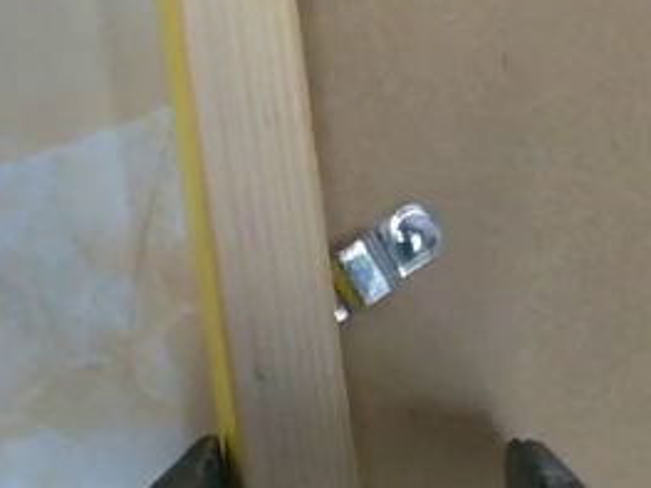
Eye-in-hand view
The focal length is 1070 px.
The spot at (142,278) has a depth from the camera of 14.7 cm.
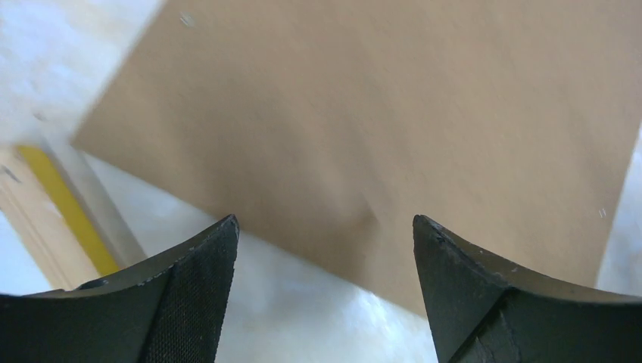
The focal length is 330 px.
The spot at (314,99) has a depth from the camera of 16.8 cm.
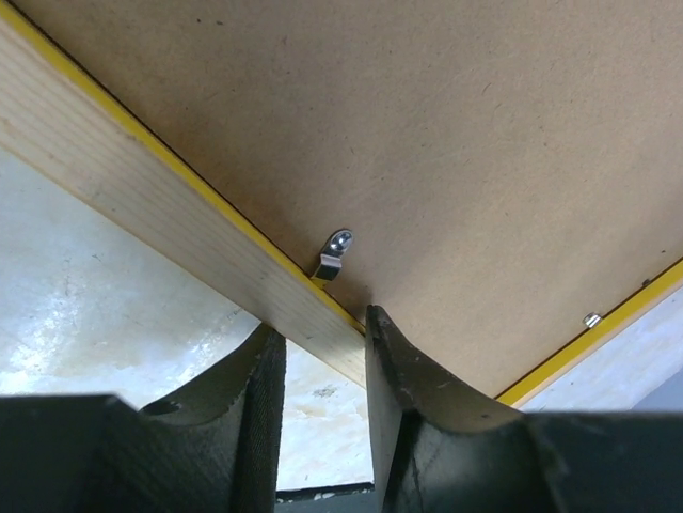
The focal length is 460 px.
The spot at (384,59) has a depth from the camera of 10.5 cm.
